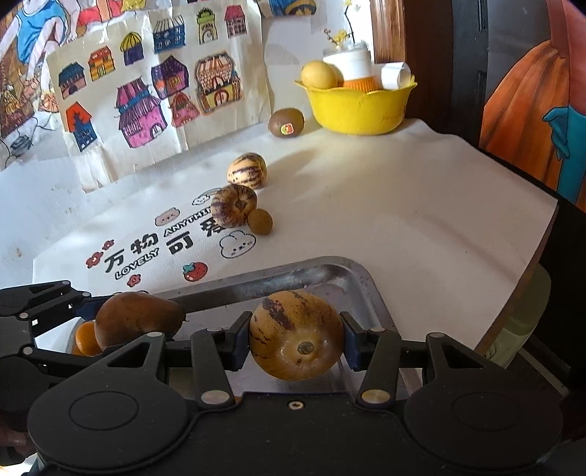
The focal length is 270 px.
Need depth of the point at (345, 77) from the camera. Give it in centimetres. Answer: 37
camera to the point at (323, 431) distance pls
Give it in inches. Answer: 2
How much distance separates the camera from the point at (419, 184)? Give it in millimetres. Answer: 326
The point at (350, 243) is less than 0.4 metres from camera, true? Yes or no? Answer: Yes.
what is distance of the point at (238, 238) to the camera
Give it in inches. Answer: 12
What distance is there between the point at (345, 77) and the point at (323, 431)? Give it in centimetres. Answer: 46
